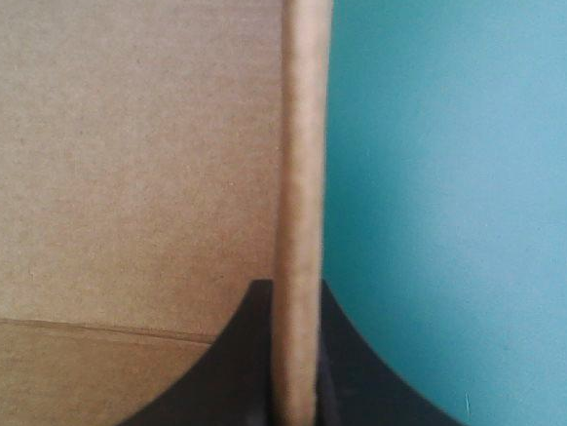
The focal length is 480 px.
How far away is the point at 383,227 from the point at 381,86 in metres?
0.095

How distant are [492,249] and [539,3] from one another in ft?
0.517

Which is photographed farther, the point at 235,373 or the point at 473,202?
the point at 473,202

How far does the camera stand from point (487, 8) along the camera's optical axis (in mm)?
306

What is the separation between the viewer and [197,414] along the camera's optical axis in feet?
0.219

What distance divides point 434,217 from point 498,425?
0.386 feet

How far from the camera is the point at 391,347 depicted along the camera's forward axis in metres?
0.292

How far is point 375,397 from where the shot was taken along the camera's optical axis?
7.3cm

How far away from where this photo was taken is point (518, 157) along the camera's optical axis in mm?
288

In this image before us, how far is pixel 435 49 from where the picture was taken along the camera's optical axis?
0.312 meters

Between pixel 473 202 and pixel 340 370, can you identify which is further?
pixel 473 202

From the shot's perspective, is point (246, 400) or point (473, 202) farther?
point (473, 202)

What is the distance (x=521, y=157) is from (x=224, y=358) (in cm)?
26.1

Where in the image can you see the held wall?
[302, 172]

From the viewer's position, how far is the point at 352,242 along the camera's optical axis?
30.7 cm

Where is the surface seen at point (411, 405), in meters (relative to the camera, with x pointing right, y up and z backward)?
(0.018, -0.028, -0.071)

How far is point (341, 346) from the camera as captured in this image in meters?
0.089

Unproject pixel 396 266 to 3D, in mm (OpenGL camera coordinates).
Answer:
(69, -33, -297)
